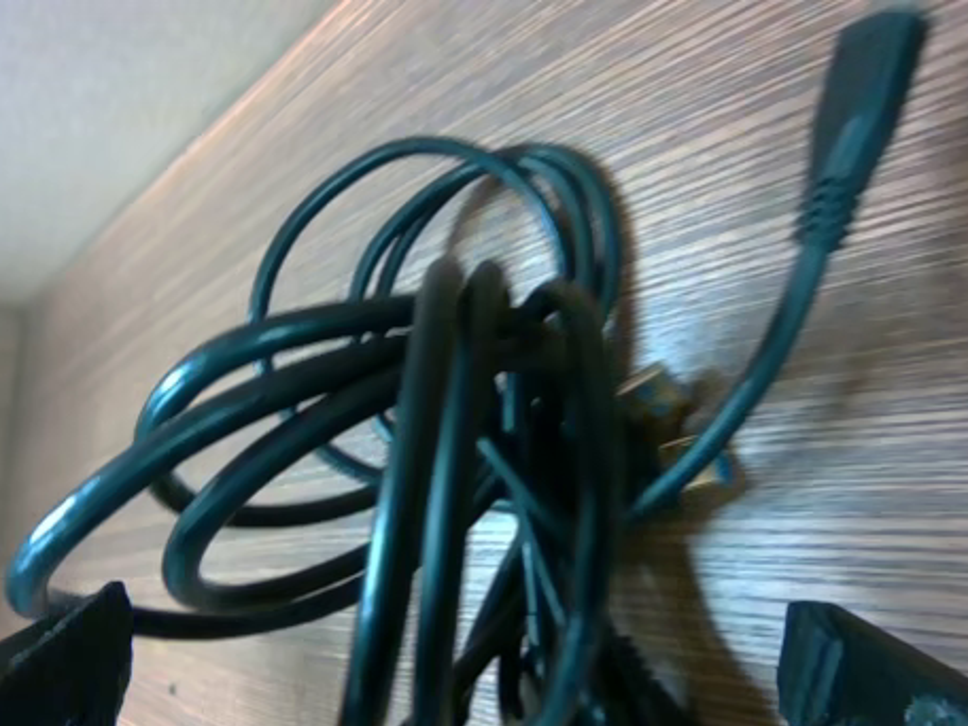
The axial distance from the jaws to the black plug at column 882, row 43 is 5.1cm.
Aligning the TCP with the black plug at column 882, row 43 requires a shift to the right.
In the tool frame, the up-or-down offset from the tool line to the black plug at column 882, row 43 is 7.5cm up.
